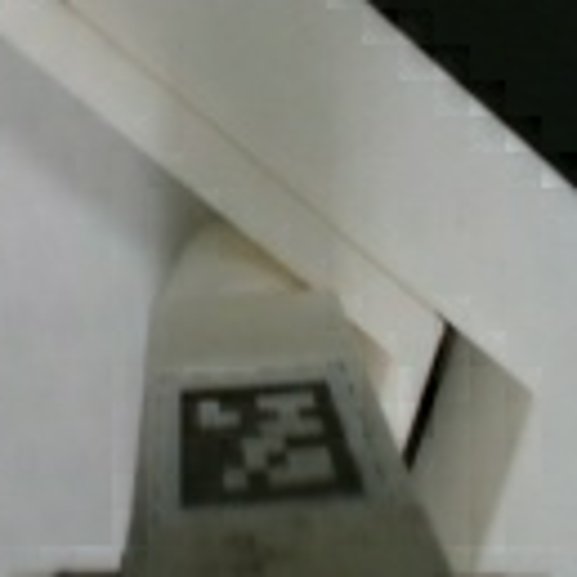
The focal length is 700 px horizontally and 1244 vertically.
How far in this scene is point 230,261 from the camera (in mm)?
122

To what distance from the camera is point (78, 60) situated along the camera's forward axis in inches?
4.16

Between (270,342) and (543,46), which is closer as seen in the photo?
(270,342)

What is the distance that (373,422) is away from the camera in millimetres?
82

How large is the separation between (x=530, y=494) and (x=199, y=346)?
2.58 inches

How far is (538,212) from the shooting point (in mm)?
121

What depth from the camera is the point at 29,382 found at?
5.45 inches

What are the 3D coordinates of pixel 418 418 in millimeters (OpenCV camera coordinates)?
(26, 15, 148)

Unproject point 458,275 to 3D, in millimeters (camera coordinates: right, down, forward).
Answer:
(28, -1, 121)

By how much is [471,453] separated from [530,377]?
0.048 ft

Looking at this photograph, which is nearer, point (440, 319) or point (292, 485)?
point (292, 485)

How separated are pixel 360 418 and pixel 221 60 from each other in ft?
0.141

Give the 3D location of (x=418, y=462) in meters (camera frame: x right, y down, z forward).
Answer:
(0.026, 0.020, 0.146)

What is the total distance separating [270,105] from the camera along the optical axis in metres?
0.111

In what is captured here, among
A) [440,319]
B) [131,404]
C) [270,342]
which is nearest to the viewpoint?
[270,342]

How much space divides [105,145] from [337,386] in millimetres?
65

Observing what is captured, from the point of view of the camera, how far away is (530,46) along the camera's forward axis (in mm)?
147

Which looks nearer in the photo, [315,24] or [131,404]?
[315,24]

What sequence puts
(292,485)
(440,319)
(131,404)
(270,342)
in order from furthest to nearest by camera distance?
(131,404) → (440,319) → (270,342) → (292,485)

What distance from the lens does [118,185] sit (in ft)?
0.444

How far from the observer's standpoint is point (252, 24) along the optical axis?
109 millimetres

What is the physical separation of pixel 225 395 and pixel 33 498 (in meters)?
0.074
